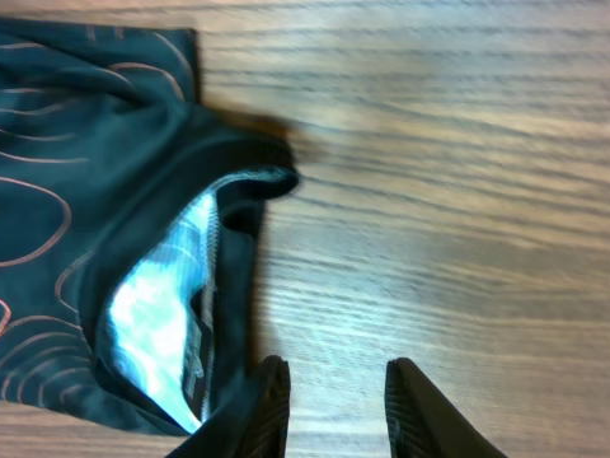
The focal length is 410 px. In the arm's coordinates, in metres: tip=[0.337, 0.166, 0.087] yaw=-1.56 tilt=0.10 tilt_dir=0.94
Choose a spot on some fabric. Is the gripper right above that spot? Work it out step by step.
Fabric: pixel (83, 154)
Where the gripper would land: (353, 228)
Gap right in the image ≈ -0.120 m
Gap up in the image ≈ 0.030 m
Image right, in the arm's axes = (cos(yaw), sin(yaw)) = (cos(-1.56), sin(-1.56)) = (0.011, -1.000)
Image up, in the arm's axes = (-sin(yaw), cos(yaw)) = (1.000, 0.011)
Move = gap right × image right + gap up × image up = -0.120 × (0.011, -1.000) + 0.030 × (1.000, 0.011) = (0.029, 0.120) m
Goal = tip + move = (0.337, 0.166) + (0.029, 0.120) = (0.366, 0.286) m
Length of the move = √(0.029² + 0.120²) = 0.123 m
Lined up (within 0.02 m)? 0.123 ≥ 0.02, so no
